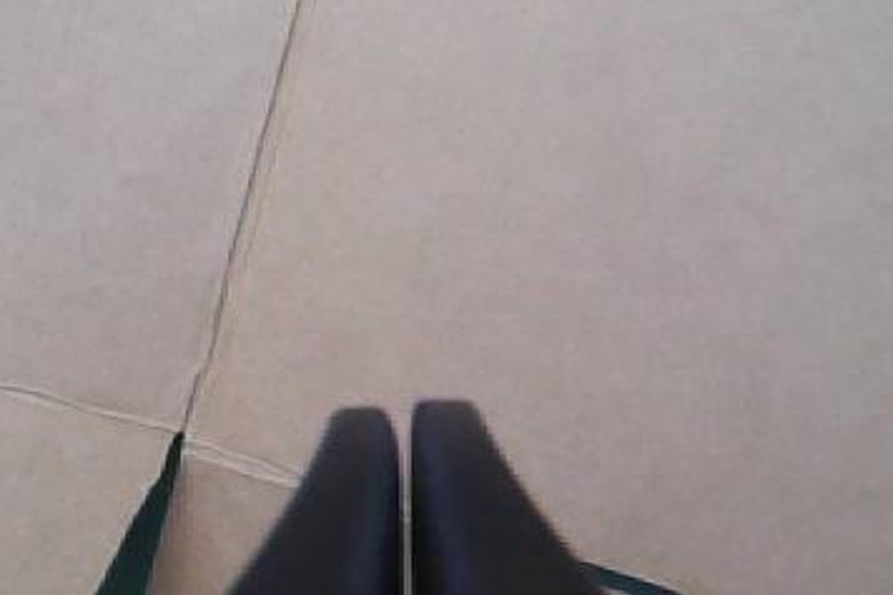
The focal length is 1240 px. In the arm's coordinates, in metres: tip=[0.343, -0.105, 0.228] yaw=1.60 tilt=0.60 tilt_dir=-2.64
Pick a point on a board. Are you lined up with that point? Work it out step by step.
Board: at (676, 81)
Where the gripper would land if it went straight down: (616, 426)
Gap right in the picture ≈ 0.018 m
Gap up in the picture ≈ 0.073 m
Picture right, in the arm's axes = (cos(yaw), sin(yaw)) = (cos(1.60), sin(1.60)) = (-0.029, 1.000)
Picture up, in the arm's axes = (-sin(yaw), cos(yaw)) = (-1.000, -0.029)
Move = gap right * picture right + gap up * picture up = 0.018 * (-0.029, 1.000) + 0.073 * (-1.000, -0.029) = (-0.074, 0.016) m
Goal = tip + move = (0.343, -0.105) + (-0.074, 0.016) = (0.269, -0.089) m
Length of the move = sqrt((-0.074)^2 + 0.016^2) = 0.076 m
Lined up (within 0.02 m)? 0.076 >= 0.02, so no
